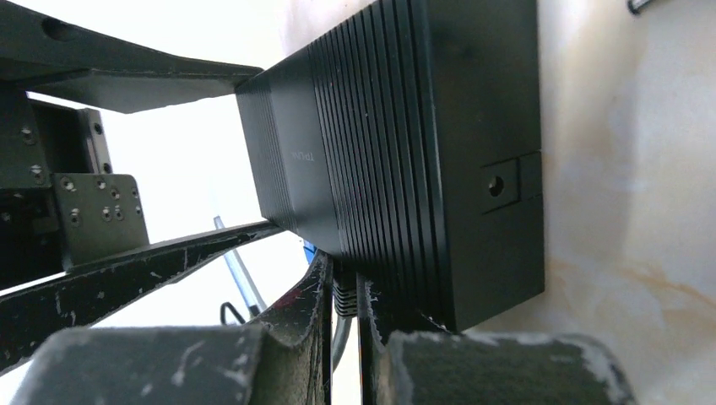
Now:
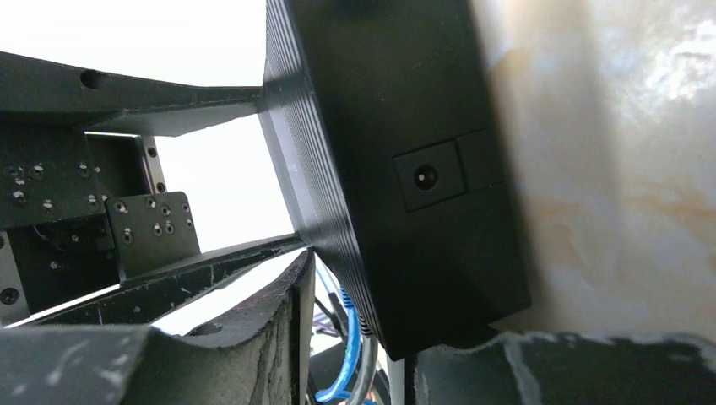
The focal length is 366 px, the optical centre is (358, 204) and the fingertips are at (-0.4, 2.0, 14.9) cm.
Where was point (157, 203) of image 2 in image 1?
[106, 185]
